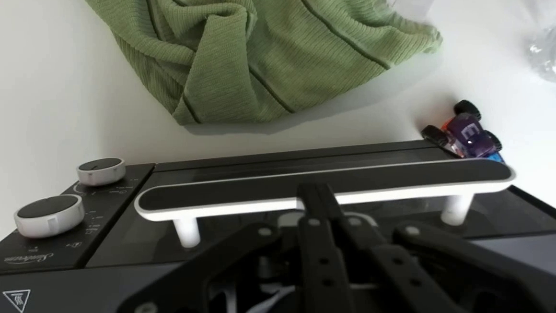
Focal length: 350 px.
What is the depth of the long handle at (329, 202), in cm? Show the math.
Actual span ~ 18.9 cm
Edge pixels: (144, 218), (507, 188)
Apparent span = sqrt((507 - 144)**2 + (218 - 188)**2) = 364 px
Distance = focal length * actual span / apparent span = 350 * 18.9 / 364 = 18.2 cm
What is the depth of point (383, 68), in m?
0.341
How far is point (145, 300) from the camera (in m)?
0.088
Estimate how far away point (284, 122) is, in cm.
38.5
